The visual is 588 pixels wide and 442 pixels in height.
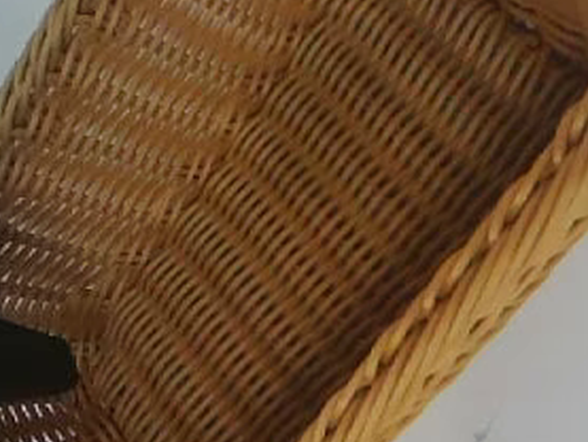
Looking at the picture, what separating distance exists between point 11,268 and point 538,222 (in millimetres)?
215

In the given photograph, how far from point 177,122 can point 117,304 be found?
79 mm

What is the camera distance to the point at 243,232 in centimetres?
39.8

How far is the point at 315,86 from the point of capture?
39.2cm

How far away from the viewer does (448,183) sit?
13.82 inches

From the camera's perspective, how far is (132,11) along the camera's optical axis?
1.203ft

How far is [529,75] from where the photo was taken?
0.343 m

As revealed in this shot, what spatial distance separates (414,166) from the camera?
1.182 ft

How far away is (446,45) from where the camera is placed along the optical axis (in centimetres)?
36.3

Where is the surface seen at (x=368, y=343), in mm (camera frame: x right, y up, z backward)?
(25, -40, -357)

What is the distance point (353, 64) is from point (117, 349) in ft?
0.468

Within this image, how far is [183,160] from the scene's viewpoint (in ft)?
1.342

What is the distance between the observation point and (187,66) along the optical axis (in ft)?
1.278

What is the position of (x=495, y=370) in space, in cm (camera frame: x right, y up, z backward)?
(6.2, -4.6, -33.2)

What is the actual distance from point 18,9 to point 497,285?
1.032 feet

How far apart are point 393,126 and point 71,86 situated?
0.356 feet

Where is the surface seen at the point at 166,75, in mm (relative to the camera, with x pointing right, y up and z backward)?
(-44, 51, -387)

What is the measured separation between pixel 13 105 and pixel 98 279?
0.089m
